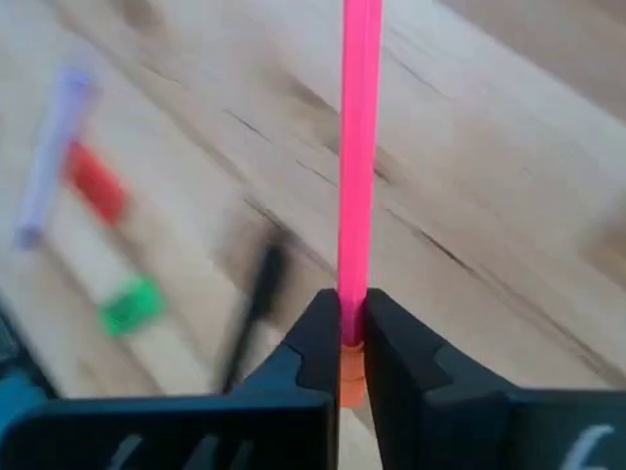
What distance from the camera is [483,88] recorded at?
0.407ft

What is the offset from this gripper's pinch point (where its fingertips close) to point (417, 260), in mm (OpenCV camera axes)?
(24, -10, 34)

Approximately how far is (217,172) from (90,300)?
0.130 metres

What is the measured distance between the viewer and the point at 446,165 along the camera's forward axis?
13.3 cm

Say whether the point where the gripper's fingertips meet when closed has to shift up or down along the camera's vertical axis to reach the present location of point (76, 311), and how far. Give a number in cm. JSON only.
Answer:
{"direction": "down", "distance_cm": 2.8}

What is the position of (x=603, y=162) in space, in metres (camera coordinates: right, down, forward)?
(0.078, -0.019, 0.112)

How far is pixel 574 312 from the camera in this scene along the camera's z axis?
0.397ft

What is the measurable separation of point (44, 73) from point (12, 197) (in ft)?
0.300

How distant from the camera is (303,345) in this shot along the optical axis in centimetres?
7.4

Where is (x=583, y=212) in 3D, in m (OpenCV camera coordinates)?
(0.075, -0.006, 0.116)

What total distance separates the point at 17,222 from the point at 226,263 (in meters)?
0.185

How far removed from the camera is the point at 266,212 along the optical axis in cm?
17.2

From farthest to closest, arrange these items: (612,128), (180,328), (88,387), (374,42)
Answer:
(88,387), (180,328), (612,128), (374,42)

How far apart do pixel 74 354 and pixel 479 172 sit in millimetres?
266

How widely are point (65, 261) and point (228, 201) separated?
14.1 cm

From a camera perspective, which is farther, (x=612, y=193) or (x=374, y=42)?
(x=612, y=193)

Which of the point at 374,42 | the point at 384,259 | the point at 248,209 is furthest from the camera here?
the point at 248,209

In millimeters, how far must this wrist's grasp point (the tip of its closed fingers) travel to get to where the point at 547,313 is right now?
61

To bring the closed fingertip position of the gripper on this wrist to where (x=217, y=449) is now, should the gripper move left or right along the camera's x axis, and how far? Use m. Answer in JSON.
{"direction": "left", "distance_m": 0.019}

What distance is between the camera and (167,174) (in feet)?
0.651

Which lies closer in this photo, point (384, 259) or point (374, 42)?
point (374, 42)

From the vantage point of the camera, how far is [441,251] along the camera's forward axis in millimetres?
138

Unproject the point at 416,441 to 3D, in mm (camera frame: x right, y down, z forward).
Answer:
(15, 30, 60)

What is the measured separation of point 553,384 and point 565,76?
90mm

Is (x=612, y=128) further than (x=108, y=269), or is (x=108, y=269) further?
(x=108, y=269)

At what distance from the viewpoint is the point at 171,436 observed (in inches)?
1.38

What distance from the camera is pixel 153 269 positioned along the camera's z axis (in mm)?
215
